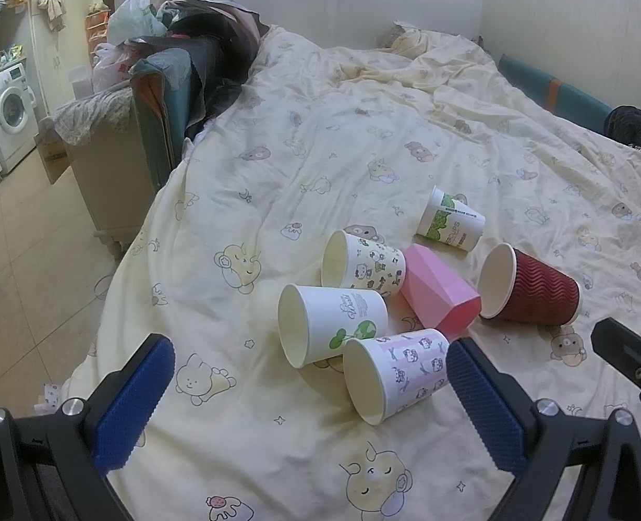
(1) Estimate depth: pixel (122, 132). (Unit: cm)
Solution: 64.6 cm
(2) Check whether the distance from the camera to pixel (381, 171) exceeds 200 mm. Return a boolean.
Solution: true
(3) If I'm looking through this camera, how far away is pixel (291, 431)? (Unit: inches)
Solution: 8.7 in
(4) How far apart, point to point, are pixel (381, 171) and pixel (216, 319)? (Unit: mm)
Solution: 385 mm
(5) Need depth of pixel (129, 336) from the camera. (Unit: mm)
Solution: 255 mm
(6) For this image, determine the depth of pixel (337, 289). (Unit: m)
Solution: 0.275 m
